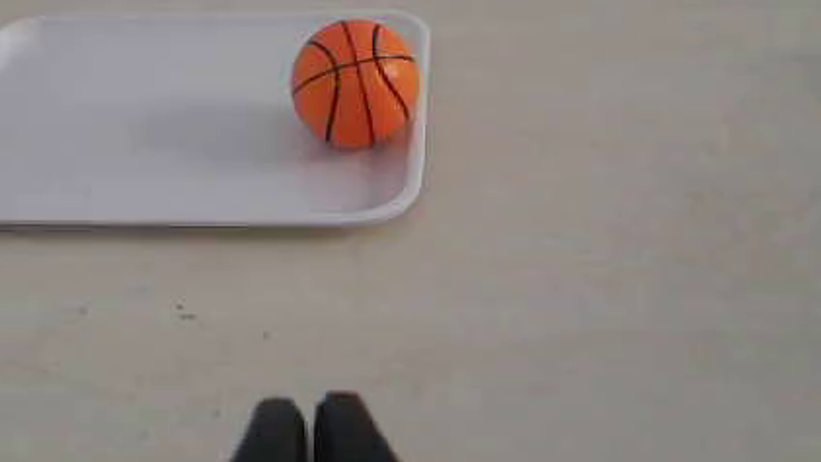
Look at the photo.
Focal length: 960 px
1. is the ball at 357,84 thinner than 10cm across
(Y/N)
Y
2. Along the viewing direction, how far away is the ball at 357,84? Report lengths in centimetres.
42.4cm or so.
